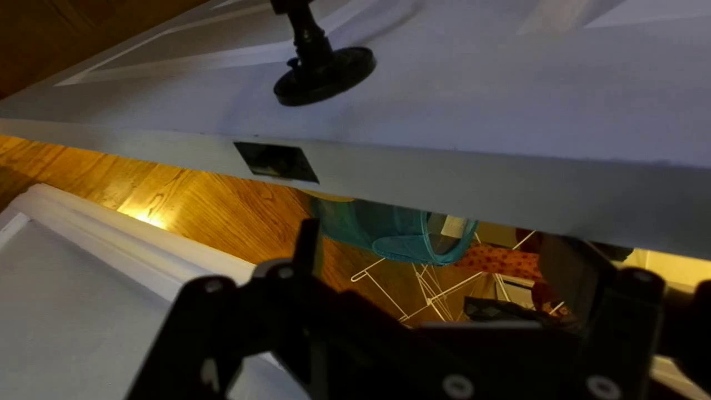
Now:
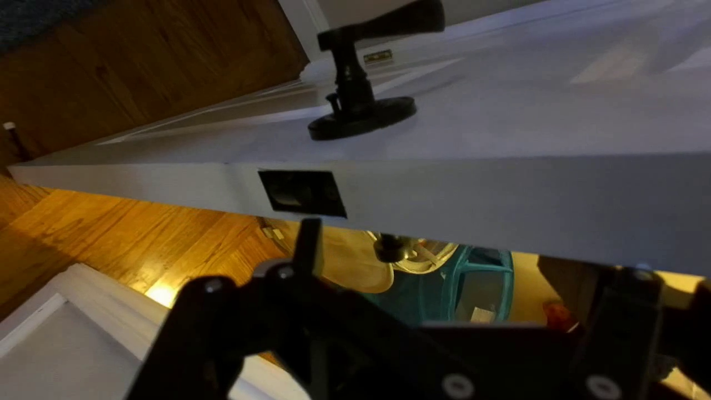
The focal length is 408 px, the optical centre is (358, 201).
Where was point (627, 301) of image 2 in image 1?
on the gripper
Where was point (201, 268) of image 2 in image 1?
[171, 185]
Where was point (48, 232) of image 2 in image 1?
[0, 152]
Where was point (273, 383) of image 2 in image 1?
[238, 273]
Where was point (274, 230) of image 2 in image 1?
hidden
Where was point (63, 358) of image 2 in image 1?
[34, 271]
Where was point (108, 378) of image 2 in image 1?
[80, 284]
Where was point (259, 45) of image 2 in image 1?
out of view
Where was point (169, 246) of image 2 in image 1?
[135, 164]
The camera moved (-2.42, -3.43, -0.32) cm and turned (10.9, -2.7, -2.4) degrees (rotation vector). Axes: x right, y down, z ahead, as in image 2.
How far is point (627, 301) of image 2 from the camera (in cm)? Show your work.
In image 1: it moves with the camera, so can't triangulate
Depth ≈ 9.7 cm
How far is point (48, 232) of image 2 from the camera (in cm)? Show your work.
In image 1: (0, 152)
Lens distortion: small
Without the rotation = (0, 152) rotated by (-10.9, 2.7, 2.4) degrees = (36, 216)
Parallax in y = 216 - 232 = -16 px
Pixels from centre = 216 - 201 = 15 px
Depth = (focal length * move down - pixels from centre * move ahead) / parallax = (408 * (-3.43) - 15 * (-0.32)) / (-16) = (-1399.44 - (-4.8)) / (-16) = -1394.64 / (-16) = 87.2 cm
